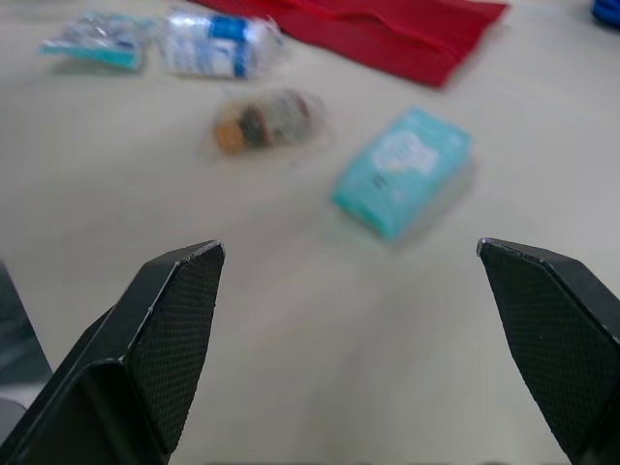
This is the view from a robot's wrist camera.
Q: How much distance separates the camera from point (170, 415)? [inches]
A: 2.6 inches
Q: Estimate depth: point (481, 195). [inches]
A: 8.6 inches
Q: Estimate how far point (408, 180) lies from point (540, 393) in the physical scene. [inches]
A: 5.8 inches
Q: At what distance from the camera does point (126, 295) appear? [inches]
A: 2.6 inches
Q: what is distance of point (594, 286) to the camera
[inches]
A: 2.6 inches
